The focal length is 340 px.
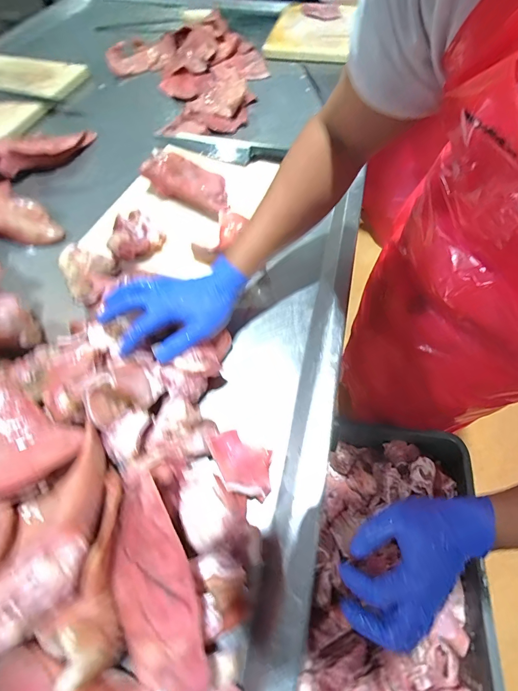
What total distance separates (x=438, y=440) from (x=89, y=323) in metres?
0.68

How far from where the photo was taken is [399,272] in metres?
0.49

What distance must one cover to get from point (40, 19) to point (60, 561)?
5.044ft

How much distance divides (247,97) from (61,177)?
463 mm

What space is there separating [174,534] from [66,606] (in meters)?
0.10

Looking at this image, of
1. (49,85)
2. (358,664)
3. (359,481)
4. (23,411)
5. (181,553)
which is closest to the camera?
(181,553)

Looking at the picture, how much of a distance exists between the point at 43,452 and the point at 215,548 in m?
0.21

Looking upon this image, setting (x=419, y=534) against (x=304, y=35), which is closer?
(x=419, y=534)

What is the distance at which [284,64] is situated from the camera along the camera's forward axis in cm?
89.4

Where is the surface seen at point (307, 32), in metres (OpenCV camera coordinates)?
(0.153, -0.957, 0.924)

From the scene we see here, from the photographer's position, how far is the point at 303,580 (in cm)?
33.9

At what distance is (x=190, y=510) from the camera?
1.184 ft

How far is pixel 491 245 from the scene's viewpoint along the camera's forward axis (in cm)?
23.9

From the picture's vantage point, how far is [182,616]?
286mm

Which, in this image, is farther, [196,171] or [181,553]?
[196,171]

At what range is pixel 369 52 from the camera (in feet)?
0.77

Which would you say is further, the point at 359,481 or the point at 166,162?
the point at 359,481

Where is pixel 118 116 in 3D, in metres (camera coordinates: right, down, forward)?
(-0.351, -0.596, 0.868)

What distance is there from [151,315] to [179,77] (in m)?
0.76

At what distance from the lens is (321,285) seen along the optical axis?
505mm

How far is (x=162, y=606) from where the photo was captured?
0.959 ft

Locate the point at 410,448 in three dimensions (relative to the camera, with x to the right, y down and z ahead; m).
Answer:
(0.340, 0.221, 0.721)

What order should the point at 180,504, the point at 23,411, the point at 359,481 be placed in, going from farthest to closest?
the point at 359,481 > the point at 23,411 > the point at 180,504
